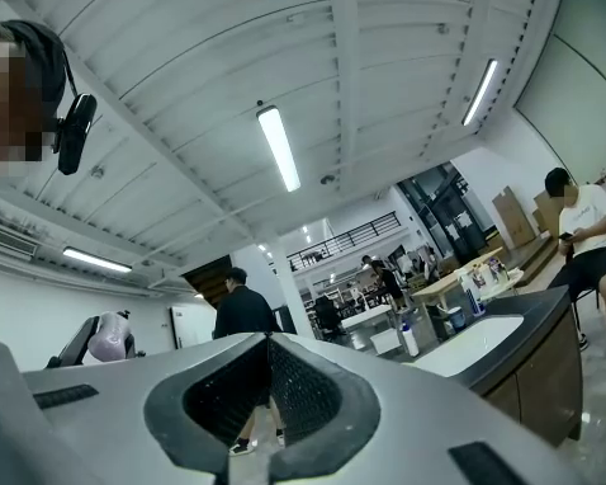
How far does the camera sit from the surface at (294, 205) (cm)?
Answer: I'd estimate 342.7 cm.
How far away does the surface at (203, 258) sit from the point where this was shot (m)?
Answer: I'd estimate 3.415 m.
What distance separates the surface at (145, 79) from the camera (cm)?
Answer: I'd say 84.8 cm.
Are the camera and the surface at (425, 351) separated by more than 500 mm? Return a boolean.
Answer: True
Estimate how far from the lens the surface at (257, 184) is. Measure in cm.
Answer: Roughly 254.9 cm from the viewpoint.
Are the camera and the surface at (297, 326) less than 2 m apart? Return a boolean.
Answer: False
